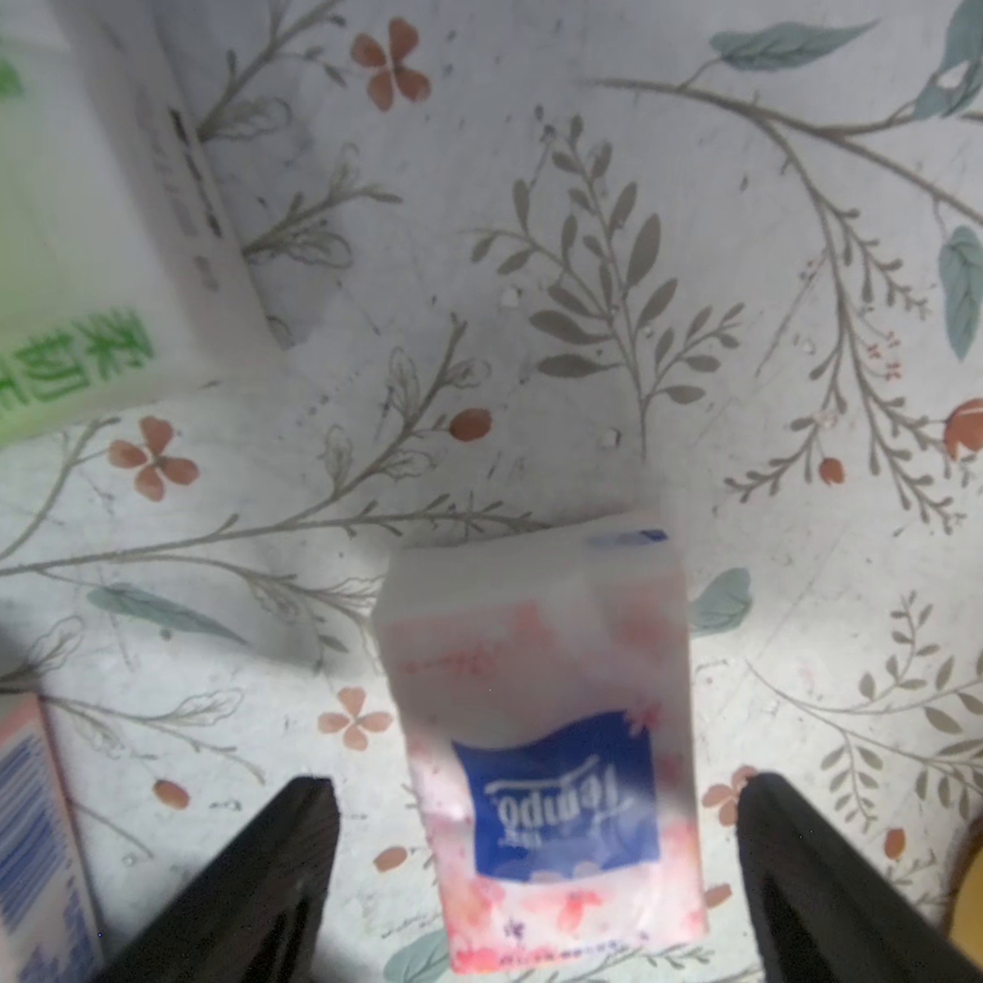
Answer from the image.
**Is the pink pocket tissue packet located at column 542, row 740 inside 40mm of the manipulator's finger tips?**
yes

